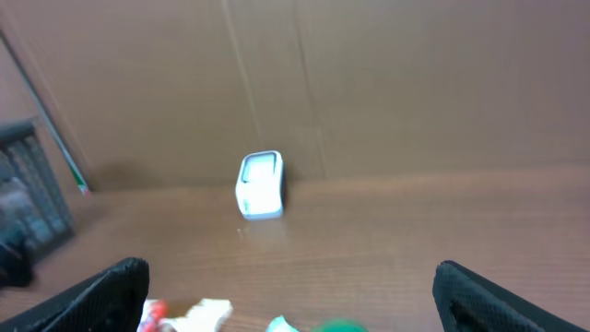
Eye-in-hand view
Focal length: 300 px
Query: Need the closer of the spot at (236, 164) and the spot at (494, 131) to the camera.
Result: The spot at (494, 131).
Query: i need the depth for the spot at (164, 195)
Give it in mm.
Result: 800 millimetres.
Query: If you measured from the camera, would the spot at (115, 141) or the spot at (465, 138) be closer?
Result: The spot at (465, 138).
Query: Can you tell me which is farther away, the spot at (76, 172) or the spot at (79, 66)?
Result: The spot at (76, 172).
